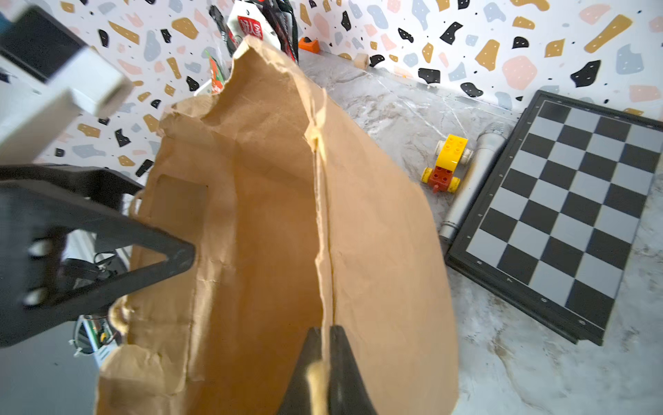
If the robot picked up the chessboard at column 574, row 215, it would carry it to the silver microphone at column 473, row 186 by moving it to the left in the frame.
If the robot picked up the chessboard at column 574, row 215, it would carry it to the yellow-and-red toy car at column 447, row 163 by moving it to the left in the frame.
